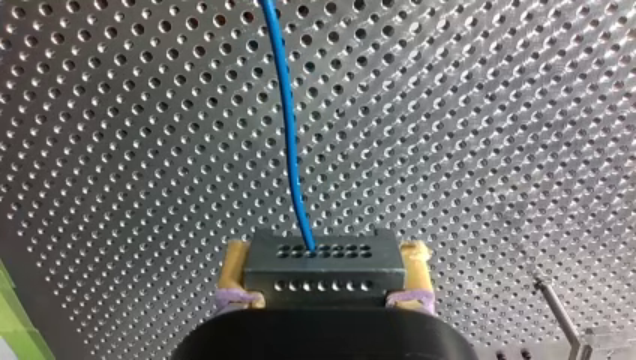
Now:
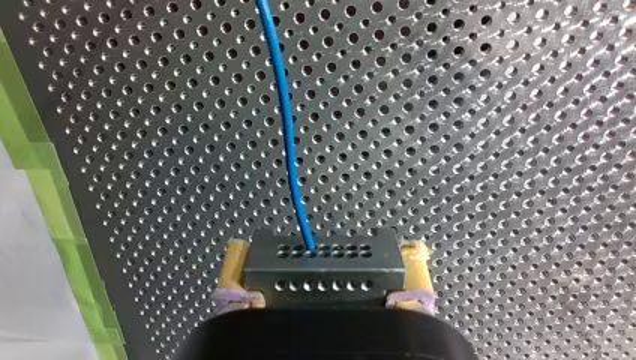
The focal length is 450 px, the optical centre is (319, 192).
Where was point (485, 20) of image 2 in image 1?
out of view
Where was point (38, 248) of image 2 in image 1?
out of view
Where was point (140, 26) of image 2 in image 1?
out of view
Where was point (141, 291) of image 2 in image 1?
[25, 224]
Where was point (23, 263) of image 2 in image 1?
out of view
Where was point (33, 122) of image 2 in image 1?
out of view
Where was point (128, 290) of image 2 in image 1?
[8, 223]
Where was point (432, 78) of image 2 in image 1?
out of view
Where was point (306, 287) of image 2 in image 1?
moved
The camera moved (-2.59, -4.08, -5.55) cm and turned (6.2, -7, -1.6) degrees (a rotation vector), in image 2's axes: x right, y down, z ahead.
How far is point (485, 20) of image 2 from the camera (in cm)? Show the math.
Match in image 1: out of view, so can't triangulate
Depth: about 34.3 cm
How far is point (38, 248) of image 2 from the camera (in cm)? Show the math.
Match in image 1: out of view, so can't triangulate
Depth: about 49.4 cm
